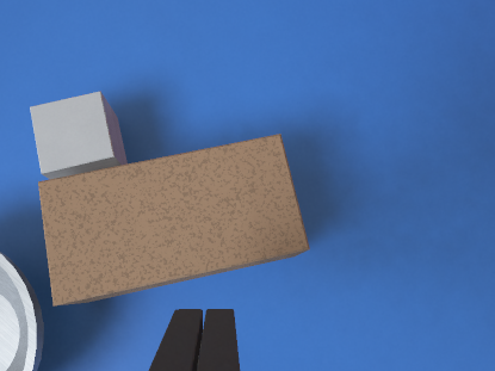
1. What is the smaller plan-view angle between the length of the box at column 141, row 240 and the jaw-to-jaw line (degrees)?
12
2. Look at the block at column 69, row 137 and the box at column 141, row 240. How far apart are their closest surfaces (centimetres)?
0.6
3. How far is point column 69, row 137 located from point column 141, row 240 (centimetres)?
5.4
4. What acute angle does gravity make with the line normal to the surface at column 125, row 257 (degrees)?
0
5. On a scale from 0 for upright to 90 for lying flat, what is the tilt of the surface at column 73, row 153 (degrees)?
90
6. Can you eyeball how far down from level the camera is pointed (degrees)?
76
